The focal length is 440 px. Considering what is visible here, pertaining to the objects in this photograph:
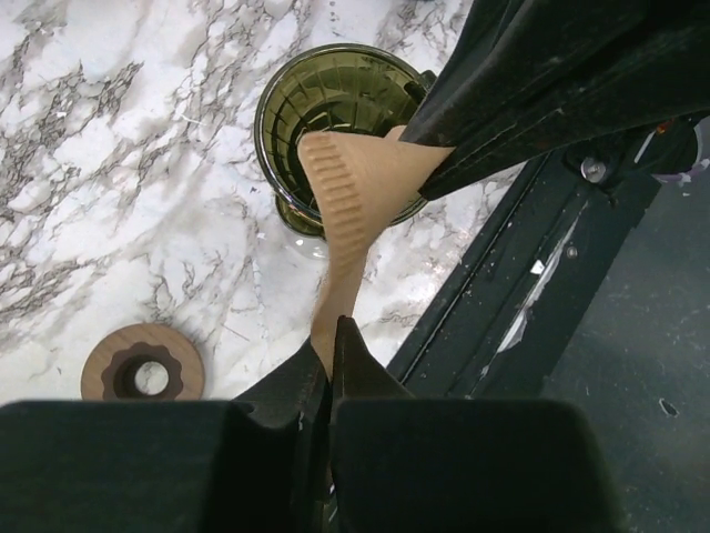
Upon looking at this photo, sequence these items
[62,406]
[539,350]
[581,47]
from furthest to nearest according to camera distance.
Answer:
[539,350] > [581,47] > [62,406]

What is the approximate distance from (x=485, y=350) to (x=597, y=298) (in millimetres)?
142

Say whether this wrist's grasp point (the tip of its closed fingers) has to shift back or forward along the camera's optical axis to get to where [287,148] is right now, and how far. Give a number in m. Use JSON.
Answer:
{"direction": "forward", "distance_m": 0.103}

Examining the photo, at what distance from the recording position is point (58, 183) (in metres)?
0.406

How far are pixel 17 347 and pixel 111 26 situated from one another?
32.2 centimetres

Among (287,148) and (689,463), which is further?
(689,463)

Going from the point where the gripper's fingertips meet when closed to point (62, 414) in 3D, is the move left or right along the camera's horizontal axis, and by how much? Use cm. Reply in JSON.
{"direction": "left", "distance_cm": 1.6}

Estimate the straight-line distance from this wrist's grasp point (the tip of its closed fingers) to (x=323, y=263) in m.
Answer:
0.287

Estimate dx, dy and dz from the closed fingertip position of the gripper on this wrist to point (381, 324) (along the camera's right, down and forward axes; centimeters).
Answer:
(2.9, 3.4, 28.5)

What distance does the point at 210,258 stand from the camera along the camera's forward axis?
16.46 inches

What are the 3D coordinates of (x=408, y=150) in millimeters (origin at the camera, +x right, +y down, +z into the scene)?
(10, -24, 85)

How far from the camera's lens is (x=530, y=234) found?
0.470 meters

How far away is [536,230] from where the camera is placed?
0.471 meters

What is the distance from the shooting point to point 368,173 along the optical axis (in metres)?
0.077

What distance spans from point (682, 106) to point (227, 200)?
407 millimetres

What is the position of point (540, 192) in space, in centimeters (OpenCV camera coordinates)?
(20.1, -8.7, 47.8)

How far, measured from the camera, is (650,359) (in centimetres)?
46.9

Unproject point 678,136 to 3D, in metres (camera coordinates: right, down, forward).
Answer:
(0.382, -0.163, 0.514)

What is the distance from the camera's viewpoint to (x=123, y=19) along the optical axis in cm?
43.4

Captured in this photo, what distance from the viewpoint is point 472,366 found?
442 mm

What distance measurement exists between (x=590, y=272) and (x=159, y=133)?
473 mm

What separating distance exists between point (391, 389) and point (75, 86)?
48.2cm

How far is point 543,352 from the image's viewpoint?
453mm

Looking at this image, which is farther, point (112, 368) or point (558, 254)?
point (558, 254)

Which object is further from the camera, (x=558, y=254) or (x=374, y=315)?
(x=558, y=254)

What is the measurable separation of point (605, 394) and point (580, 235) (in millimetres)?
172

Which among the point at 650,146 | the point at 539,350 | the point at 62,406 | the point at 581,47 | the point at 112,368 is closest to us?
the point at 62,406
